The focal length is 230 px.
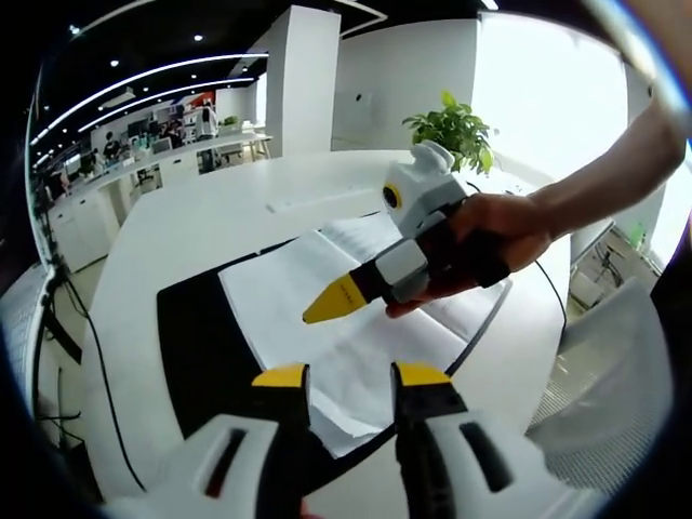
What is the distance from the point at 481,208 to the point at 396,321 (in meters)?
0.152

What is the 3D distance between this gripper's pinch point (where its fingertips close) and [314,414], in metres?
0.094

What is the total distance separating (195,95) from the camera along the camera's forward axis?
4.150 meters

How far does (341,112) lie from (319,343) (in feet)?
12.103

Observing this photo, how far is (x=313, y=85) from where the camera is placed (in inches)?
86.41

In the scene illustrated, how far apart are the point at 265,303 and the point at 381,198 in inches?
16.63

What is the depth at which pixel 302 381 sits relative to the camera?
8.8 cm

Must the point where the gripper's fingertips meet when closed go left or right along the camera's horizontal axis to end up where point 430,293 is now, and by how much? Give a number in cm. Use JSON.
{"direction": "right", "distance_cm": 6.7}

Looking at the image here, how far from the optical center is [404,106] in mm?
2369

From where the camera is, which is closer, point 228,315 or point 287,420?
point 287,420

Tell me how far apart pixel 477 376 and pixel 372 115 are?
3370 mm

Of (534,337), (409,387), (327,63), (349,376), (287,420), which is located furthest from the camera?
(327,63)

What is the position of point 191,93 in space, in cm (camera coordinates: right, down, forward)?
(-460.9, -483.6, 408.0)

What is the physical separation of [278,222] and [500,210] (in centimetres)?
39.0

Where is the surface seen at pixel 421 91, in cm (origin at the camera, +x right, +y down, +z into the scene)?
(86.8, -203.6, 212.0)

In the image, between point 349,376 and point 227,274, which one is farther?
point 227,274

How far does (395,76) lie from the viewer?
224.9cm

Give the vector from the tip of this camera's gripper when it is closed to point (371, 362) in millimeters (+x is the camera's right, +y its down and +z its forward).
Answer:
(18, 43, 92)

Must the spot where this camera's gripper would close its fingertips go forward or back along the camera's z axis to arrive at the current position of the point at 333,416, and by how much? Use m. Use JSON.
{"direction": "forward", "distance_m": 0.045}

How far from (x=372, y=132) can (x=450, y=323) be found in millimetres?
3262

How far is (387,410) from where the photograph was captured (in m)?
0.167

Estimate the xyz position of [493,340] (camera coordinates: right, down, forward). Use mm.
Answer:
(180, 101, 231)

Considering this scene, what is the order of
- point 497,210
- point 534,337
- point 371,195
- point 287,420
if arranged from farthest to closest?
point 371,195
point 534,337
point 497,210
point 287,420

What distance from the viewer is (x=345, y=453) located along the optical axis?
0.438 feet

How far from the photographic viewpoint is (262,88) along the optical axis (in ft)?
15.650

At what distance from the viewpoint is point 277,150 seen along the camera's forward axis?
259.7 cm

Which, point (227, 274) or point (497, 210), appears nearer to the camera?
point (497, 210)
